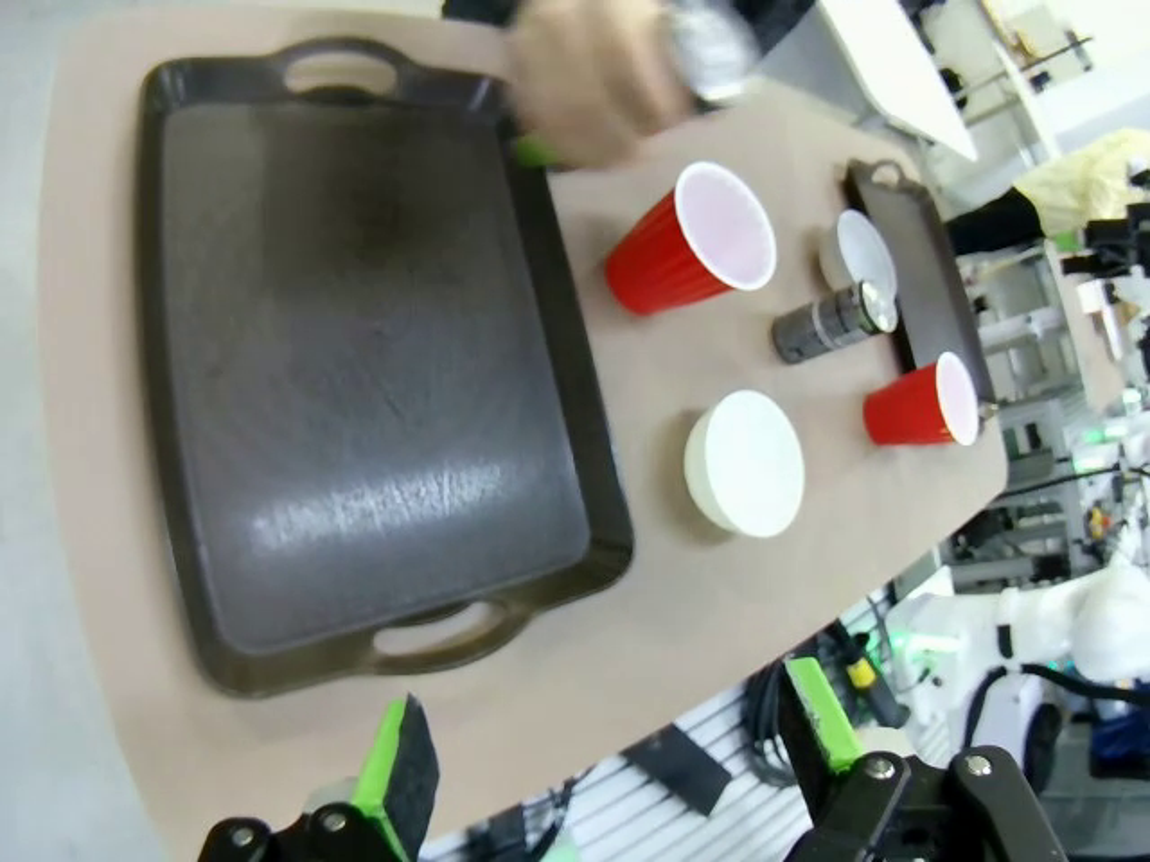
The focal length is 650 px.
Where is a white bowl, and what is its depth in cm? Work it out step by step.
Location: (744, 466)
Edge pixels: (744, 390), (744, 534)
Apparent size = 534 - 390 = 144 px
Actual size ≈ 11.8 cm
Depth = focal length · actual size / apparent size = 650 · 11.8 / 144 = 53.3 cm
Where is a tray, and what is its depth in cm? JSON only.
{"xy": [385, 457], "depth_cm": 38.3}
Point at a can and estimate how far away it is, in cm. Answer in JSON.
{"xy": [856, 313], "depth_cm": 53.3}
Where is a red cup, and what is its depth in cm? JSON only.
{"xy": [705, 243], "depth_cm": 45.2}
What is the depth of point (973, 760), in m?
0.084
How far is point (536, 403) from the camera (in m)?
0.451
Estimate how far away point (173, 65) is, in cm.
31.3
